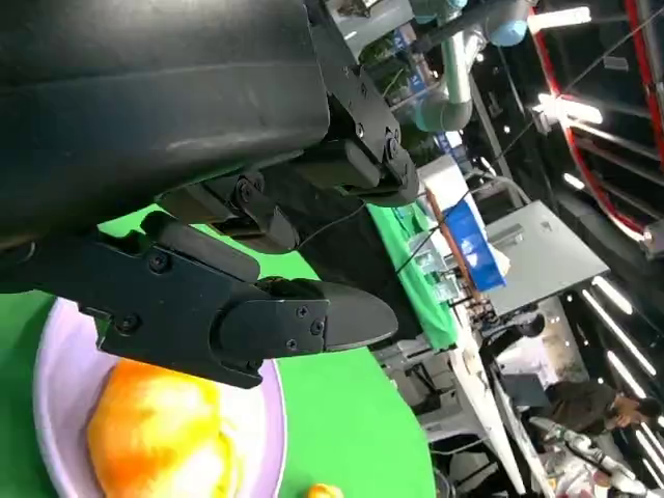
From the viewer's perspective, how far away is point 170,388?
21.1 centimetres

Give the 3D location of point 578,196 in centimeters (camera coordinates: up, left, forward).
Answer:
(76.7, -341.1, 574.9)

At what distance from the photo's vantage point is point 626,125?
15.415 feet

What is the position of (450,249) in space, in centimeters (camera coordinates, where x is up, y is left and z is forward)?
(0.2, -28.6, 103.5)

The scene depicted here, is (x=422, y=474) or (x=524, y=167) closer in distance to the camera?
(x=422, y=474)

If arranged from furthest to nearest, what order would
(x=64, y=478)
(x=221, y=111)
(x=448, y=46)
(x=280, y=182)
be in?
(x=448, y=46) > (x=280, y=182) > (x=64, y=478) > (x=221, y=111)

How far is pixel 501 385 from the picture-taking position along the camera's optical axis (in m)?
2.450

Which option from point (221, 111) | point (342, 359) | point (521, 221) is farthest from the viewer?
point (521, 221)

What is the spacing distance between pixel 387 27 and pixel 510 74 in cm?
456.0

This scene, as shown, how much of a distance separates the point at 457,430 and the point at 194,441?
1220mm

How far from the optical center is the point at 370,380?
601 mm

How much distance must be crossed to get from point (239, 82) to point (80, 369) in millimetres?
210

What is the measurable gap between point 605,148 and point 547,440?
432.3cm

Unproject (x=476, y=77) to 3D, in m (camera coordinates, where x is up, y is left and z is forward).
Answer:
(2.268, -1.811, 5.295)

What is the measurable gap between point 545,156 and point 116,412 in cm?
630.6

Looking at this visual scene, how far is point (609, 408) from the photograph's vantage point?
222.5 centimetres

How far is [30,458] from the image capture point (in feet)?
0.595

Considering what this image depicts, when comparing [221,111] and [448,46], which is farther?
[448,46]

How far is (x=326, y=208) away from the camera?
0.881 metres

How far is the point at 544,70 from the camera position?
5.192 meters

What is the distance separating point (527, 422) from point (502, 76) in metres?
4.484

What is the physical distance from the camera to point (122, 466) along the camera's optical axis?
0.186 meters

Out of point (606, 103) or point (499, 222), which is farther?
point (606, 103)
